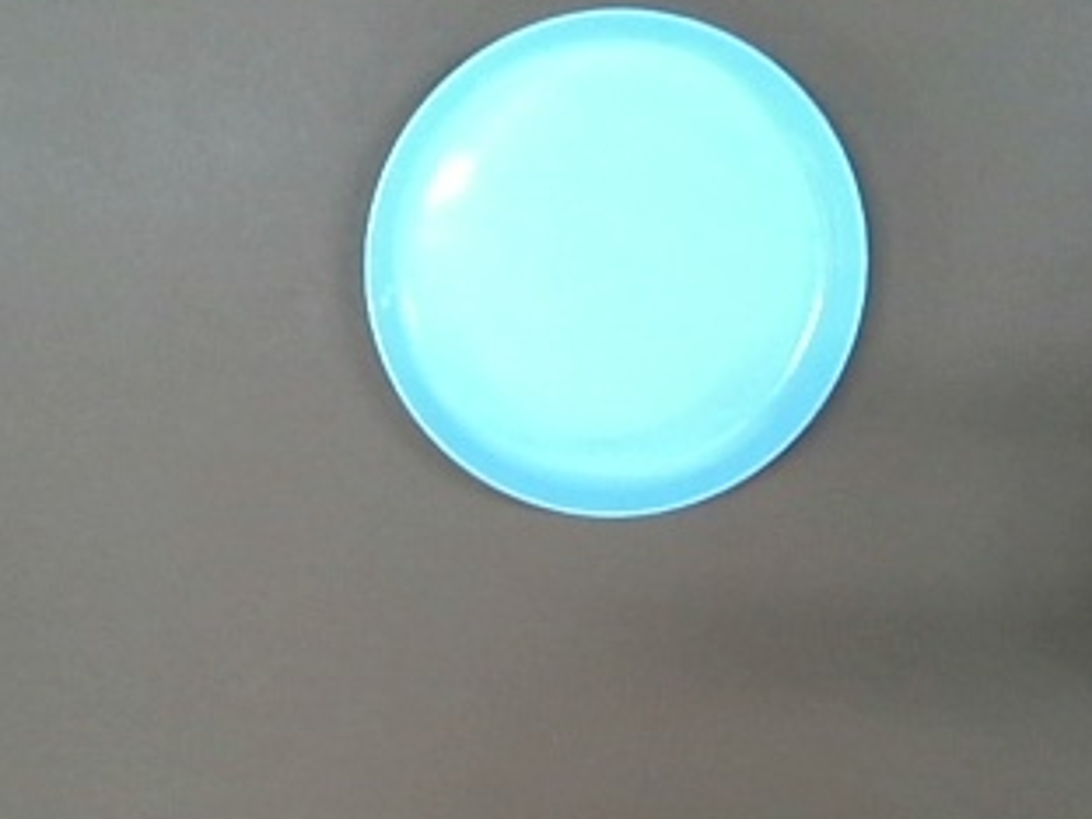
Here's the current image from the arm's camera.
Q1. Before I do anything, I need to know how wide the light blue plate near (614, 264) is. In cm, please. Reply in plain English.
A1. It's about 18.6 centimeters across.

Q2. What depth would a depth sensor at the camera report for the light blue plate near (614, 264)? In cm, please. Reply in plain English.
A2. That's 51.3 centimeters.

